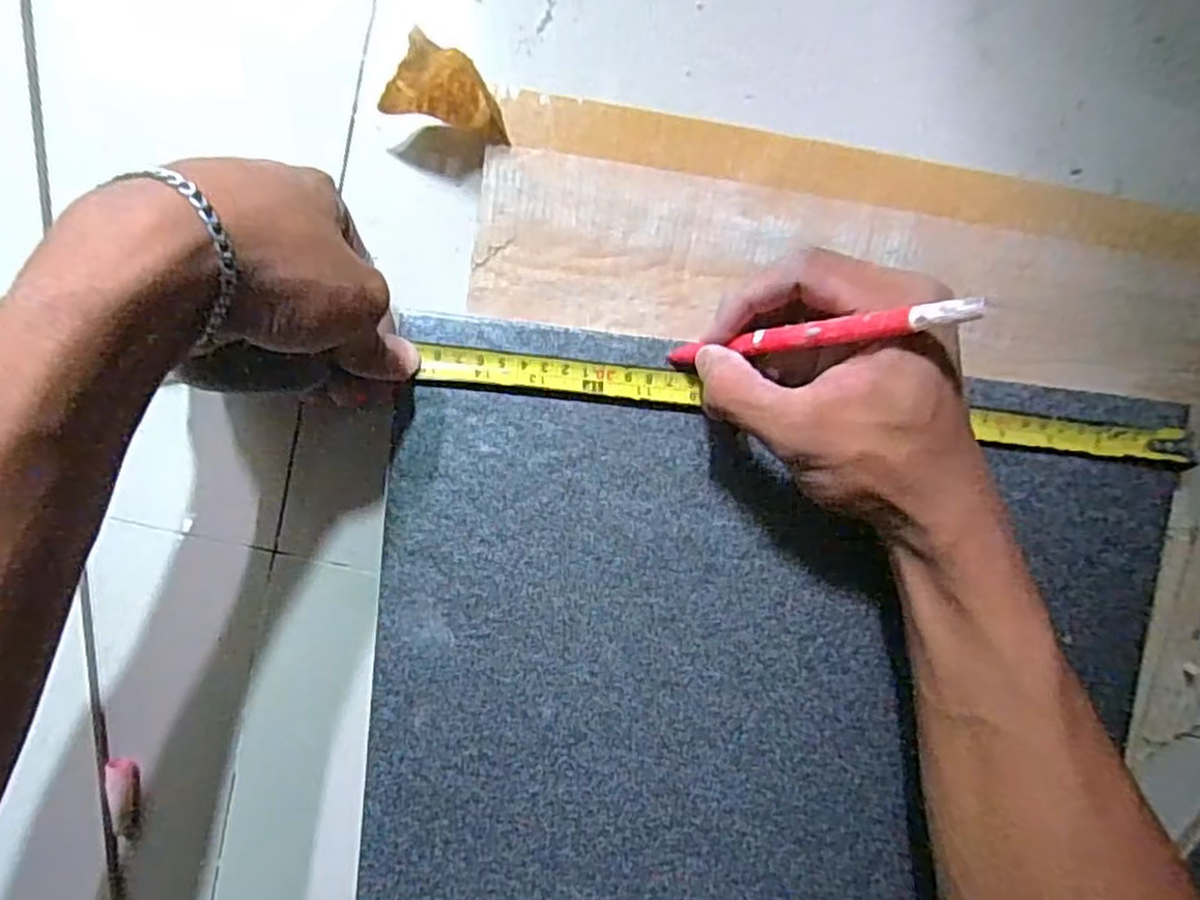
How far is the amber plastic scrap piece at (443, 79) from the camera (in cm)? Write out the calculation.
Opposite edges: (386, 84), (508, 141)
Actual size ≈ 5.9 cm
Size in the image = √((508 - 386)² + (141 - 84)²) = 135 px
Focal length ≈ 730 px
Depth = focal length · actual size / size in the image = 730 · 5.9 / 135 = 31.9 cm
